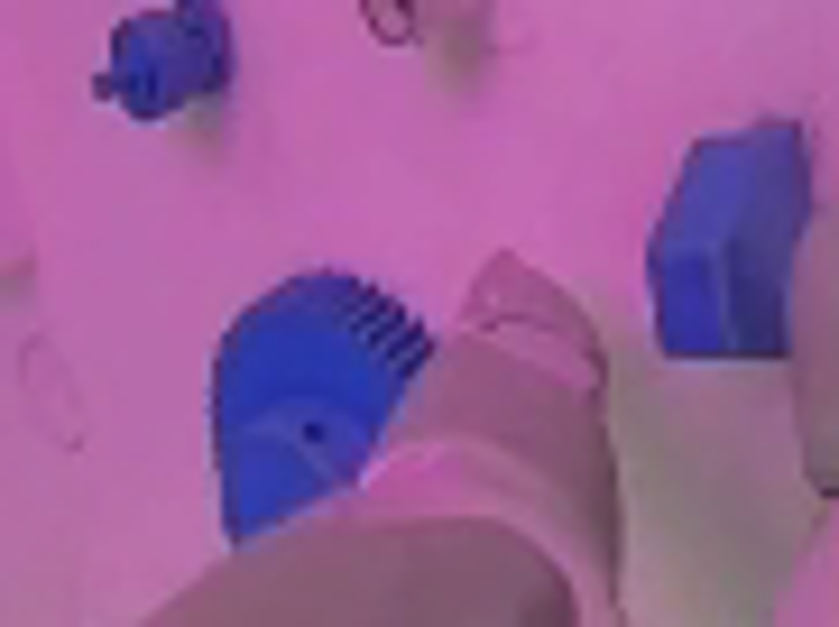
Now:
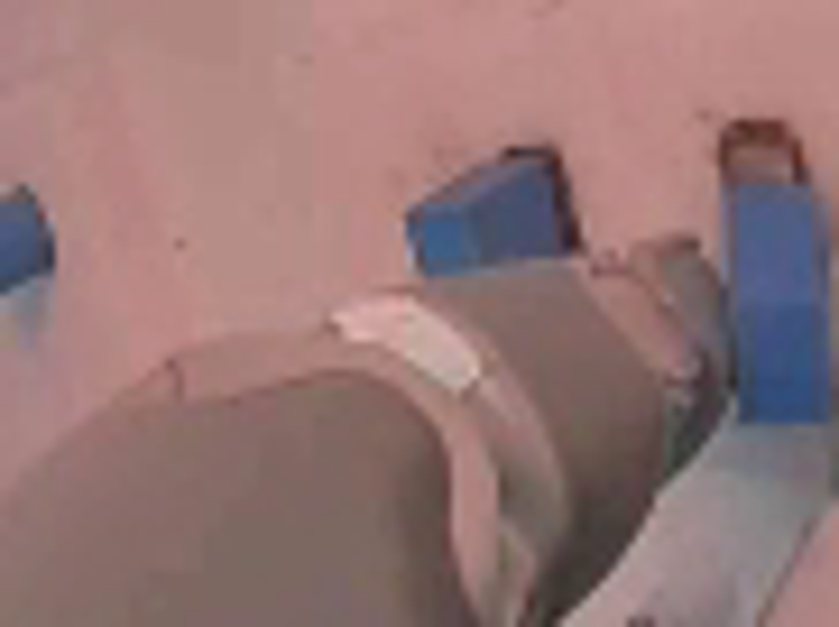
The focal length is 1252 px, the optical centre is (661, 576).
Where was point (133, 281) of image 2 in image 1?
out of view
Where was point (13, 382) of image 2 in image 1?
out of view
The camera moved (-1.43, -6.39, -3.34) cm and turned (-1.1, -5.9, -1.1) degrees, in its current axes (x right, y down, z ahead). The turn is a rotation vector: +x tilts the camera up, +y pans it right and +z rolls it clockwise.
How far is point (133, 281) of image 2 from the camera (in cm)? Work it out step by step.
Same point in image 1: out of view, so can't triangulate
Depth ≈ 23.3 cm
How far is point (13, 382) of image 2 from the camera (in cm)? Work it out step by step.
Same point in image 1: out of view, so can't triangulate
Depth ≈ 28.4 cm
